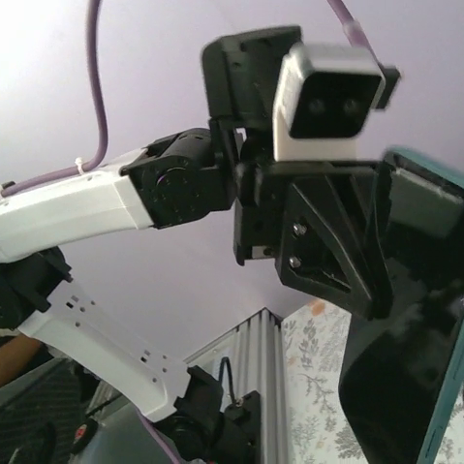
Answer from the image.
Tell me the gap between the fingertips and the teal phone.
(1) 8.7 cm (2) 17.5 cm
1
